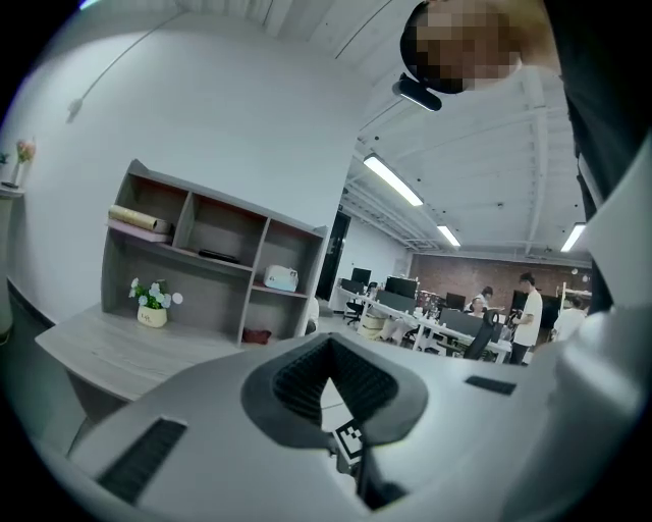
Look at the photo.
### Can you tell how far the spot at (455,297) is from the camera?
Maybe 329.8 cm.

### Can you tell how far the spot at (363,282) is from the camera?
Maybe 324.8 cm.

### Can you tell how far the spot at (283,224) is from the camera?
Maybe 60.0 cm.

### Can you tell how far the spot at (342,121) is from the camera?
Maybe 78.2 cm.

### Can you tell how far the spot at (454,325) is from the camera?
Maybe 146.1 cm.

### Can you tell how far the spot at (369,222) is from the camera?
Maybe 387.0 cm.

